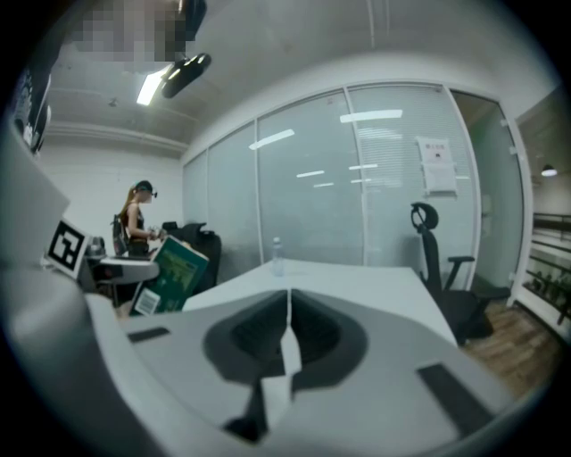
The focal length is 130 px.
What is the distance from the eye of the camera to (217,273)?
0.79m

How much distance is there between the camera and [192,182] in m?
2.25

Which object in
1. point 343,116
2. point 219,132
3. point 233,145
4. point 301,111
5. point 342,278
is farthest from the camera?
point 219,132

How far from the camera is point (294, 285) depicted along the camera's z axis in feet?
2.18

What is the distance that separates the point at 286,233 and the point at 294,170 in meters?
0.64

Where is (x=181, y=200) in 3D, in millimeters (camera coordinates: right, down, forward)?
(-2472, -587, 2585)

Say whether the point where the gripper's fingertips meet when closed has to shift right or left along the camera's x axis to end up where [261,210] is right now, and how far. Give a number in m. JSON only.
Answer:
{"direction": "left", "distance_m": 0.303}

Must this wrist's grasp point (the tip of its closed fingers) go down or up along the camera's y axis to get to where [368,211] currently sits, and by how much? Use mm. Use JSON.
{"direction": "up", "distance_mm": 175}

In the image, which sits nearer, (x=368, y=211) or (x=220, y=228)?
(x=368, y=211)

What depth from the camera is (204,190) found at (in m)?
2.03

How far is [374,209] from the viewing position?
0.99 meters

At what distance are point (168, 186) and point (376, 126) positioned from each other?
3.71 metres

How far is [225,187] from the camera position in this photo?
1768 mm

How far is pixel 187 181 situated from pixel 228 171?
1434 millimetres

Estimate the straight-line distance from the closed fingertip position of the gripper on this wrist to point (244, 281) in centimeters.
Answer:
71.0

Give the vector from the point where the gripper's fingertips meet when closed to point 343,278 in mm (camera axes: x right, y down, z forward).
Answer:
(304, 235, 583)

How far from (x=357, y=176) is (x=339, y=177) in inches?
5.97

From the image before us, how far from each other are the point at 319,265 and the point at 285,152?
1.15 m

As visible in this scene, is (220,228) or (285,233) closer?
(285,233)

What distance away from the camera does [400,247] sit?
0.91 meters

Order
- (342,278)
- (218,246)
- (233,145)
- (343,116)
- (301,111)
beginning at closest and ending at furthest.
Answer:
(342,278)
(218,246)
(343,116)
(301,111)
(233,145)

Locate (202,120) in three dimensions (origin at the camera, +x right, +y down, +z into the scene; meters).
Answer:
(-1.761, -2.144, 2.053)

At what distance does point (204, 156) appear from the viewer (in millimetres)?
2008

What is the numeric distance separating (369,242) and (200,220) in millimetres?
2545

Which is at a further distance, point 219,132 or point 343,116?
point 219,132

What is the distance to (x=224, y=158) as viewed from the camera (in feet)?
5.76

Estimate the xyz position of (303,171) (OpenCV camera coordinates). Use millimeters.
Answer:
(139, -520, 1237)
